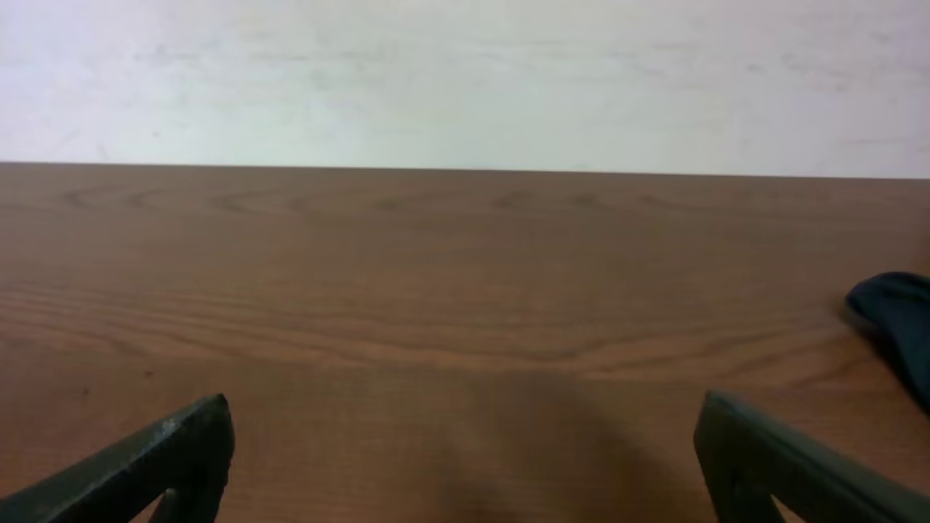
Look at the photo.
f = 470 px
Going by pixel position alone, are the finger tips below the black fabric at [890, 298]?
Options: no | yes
yes
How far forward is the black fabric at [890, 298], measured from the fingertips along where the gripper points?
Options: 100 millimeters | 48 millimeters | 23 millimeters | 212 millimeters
212 millimeters
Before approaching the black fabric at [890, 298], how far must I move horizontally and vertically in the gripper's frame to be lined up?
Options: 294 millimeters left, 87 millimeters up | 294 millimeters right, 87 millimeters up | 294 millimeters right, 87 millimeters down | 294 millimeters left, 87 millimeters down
294 millimeters right, 87 millimeters down
